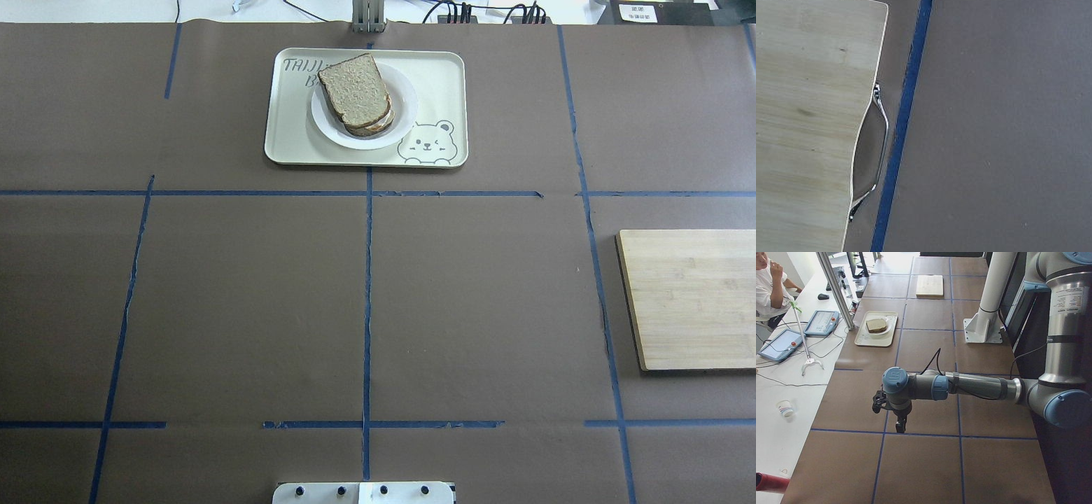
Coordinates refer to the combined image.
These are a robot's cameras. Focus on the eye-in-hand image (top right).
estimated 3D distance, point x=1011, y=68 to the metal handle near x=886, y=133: 12.0 cm
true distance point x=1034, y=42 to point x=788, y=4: 20.7 cm
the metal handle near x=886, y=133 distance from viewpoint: 37.3 cm
